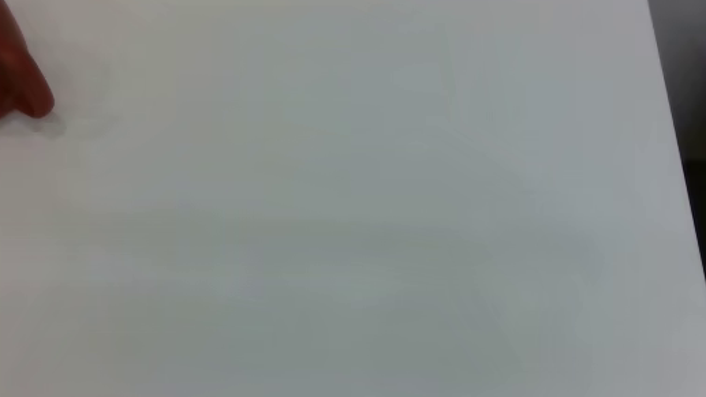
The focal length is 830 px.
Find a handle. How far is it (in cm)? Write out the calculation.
Location: (33, 97)
Edge pixels: (2, 40), (43, 116)
Size in the image = sqrt((43 - 2)^2 + (116 - 40)^2) = 86 px
Physical size ≈ 5.7 cm
Depth = focal length * physical size / size in the image = 830 * 5.7 / 86 = 55.0 cm
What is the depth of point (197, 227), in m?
0.54
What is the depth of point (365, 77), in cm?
61.1
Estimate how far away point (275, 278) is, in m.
0.53
